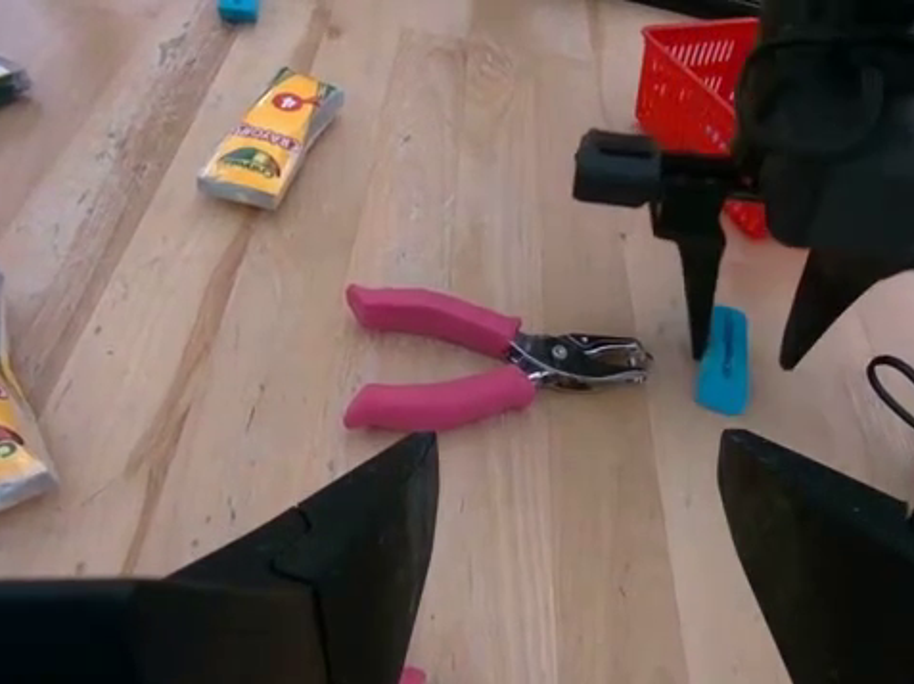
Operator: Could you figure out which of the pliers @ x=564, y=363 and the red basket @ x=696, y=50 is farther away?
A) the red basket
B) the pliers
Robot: A) the red basket
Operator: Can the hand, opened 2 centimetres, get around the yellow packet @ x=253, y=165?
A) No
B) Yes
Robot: A) No
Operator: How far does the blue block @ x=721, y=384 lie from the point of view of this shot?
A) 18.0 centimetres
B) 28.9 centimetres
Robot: B) 28.9 centimetres
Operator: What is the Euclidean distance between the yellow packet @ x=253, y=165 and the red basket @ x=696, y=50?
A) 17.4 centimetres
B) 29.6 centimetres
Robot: B) 29.6 centimetres
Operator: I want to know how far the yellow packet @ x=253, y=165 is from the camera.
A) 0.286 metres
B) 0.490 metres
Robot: A) 0.286 metres
